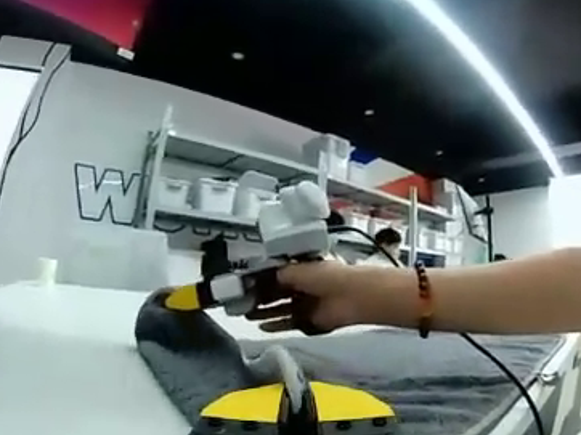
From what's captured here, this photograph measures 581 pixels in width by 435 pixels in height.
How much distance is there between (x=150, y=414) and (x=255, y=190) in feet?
8.32

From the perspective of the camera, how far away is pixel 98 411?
6.36 inches

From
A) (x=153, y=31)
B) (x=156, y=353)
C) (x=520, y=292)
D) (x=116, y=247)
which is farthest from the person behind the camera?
(x=153, y=31)

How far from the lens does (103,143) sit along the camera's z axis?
8.293ft

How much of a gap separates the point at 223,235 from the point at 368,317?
2958 mm

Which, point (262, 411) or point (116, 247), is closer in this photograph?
point (262, 411)

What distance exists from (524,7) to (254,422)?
9.940 feet

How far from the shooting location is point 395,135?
4.02 meters

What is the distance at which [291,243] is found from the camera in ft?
1.08

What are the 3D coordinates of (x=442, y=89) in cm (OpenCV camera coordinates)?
(154.2, -132.7, 305.7)

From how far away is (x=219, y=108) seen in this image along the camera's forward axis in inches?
129.22

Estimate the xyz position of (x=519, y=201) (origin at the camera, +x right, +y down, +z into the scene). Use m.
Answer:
(3.845, -0.316, 4.787)

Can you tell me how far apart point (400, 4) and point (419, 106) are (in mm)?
1493

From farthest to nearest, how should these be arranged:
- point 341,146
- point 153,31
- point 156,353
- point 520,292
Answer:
point 341,146
point 153,31
point 156,353
point 520,292

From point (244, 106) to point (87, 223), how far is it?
200.8 centimetres

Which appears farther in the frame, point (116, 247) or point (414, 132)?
point (414, 132)

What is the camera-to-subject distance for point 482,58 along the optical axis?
2154mm

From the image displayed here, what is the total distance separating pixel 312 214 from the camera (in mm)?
334

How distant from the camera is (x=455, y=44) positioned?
6.715 feet

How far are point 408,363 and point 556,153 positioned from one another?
210.83 inches

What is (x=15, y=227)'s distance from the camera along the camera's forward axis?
76.39 inches

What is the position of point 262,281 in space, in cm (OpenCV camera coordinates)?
(-2.7, 6.1, 32.1)

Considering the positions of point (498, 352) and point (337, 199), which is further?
point (337, 199)
